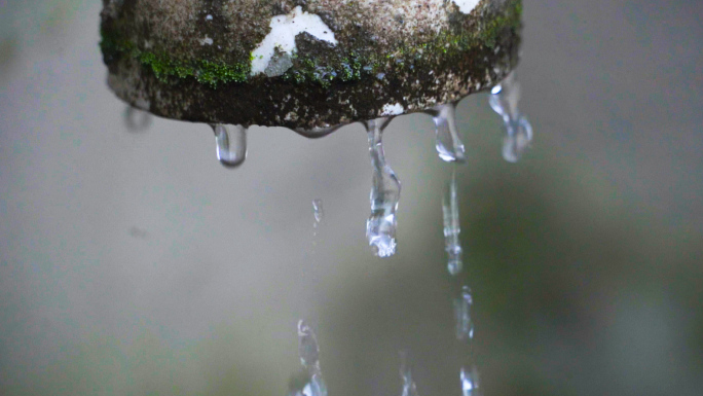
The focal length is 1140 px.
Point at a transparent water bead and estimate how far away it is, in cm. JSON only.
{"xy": [381, 194], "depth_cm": 19.7}
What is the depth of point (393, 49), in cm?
17.1
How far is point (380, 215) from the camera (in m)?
0.200
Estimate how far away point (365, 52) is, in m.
0.170
